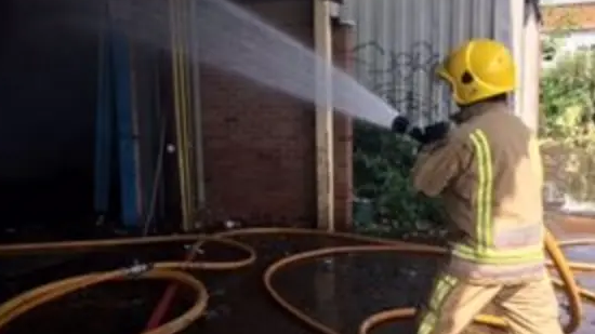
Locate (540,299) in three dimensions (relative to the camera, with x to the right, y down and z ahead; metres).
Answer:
(0.88, 0.48, 2.42)

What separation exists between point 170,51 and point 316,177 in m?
1.78

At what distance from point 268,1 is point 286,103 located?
945 millimetres

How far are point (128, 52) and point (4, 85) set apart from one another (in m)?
1.47

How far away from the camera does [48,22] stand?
6398 mm

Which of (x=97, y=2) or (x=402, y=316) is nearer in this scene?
(x=402, y=316)

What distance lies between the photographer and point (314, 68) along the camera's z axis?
5870mm

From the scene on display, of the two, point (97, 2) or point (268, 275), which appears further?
point (97, 2)

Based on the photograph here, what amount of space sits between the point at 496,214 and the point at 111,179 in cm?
464

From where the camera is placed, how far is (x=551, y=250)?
270 centimetres

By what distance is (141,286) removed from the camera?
4210 mm

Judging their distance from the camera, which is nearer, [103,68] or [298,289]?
[298,289]

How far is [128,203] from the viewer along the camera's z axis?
6015 mm

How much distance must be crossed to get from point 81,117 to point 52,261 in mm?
2106

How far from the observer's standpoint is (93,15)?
6208 millimetres

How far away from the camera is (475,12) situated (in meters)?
7.65

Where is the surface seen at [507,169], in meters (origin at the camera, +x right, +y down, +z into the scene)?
(0.73, 0.01, 2.31)

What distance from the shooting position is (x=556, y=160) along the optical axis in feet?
41.1

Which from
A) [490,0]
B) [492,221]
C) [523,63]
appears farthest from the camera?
[523,63]

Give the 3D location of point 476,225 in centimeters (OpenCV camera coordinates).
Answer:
(64, 21, 237)

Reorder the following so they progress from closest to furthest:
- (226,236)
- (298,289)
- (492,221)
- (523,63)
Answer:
(492,221) < (298,289) < (226,236) < (523,63)

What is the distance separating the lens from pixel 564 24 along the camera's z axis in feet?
62.6

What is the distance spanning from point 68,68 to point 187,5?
139 centimetres
